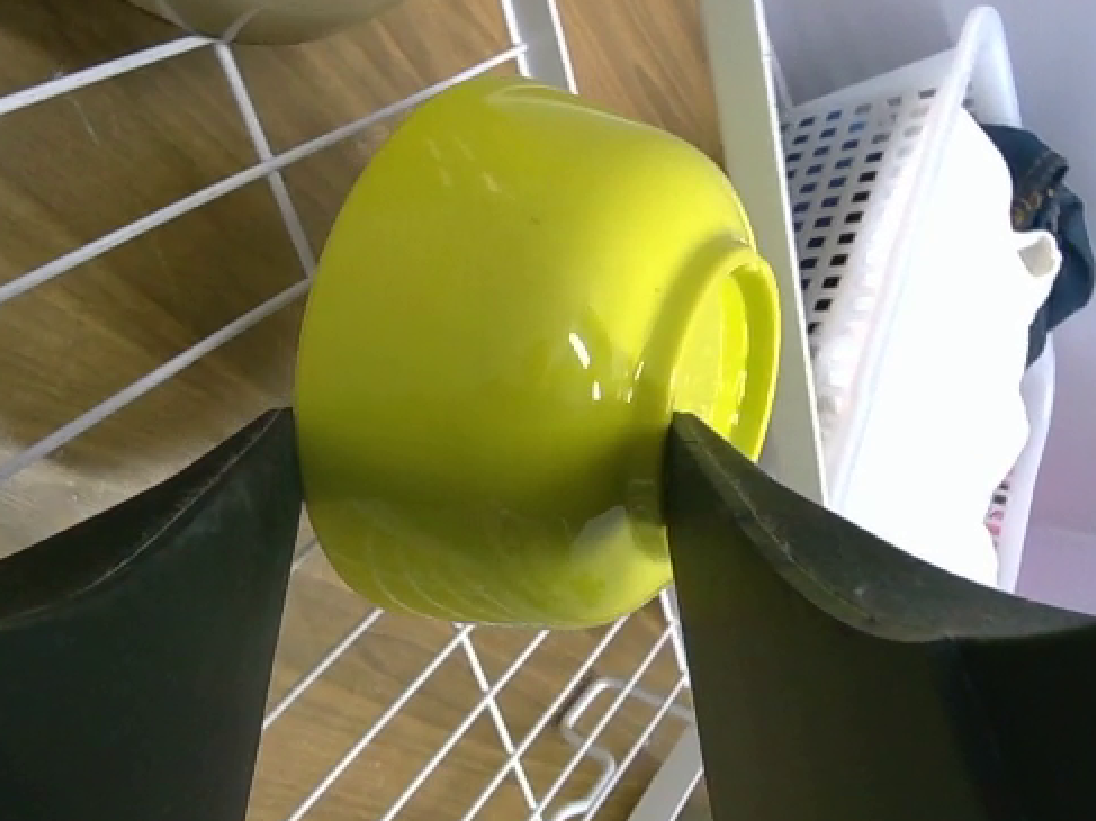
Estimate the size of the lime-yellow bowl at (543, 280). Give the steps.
Physical size ≈ 9.0 cm
Edge pixels: (494, 621), (580, 102)
Size in the image = sqrt((580 - 494)^2 + (621 - 102)^2) = 526 px
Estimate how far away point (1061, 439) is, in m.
0.685
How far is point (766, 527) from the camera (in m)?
0.094
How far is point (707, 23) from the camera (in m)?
0.198
